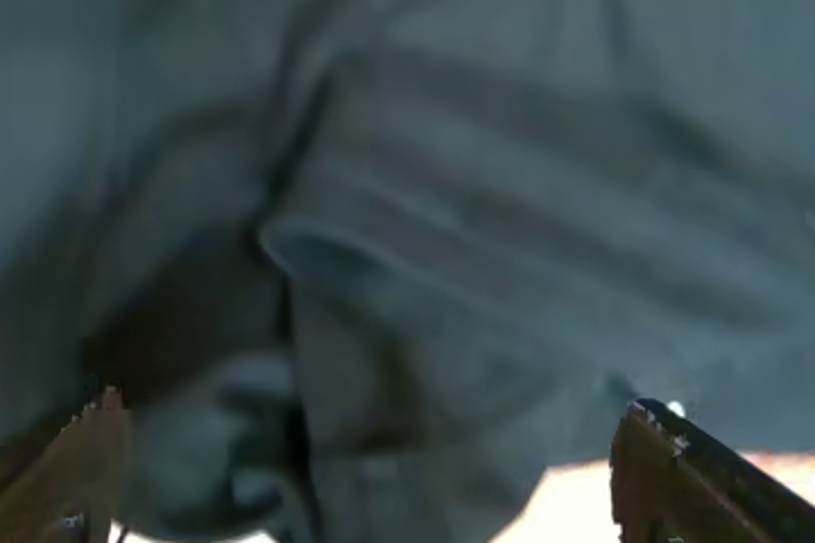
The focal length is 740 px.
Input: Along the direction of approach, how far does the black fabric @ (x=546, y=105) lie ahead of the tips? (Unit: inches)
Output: 5.6 in.
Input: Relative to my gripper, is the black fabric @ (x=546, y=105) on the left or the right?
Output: Right.
